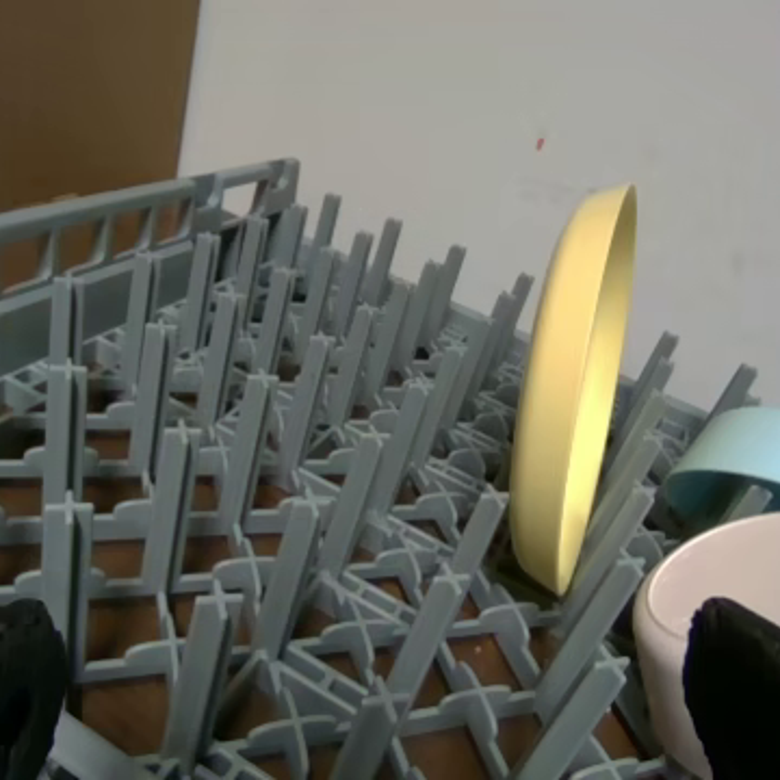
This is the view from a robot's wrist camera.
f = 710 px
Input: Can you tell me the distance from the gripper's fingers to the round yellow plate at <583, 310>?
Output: 179 mm
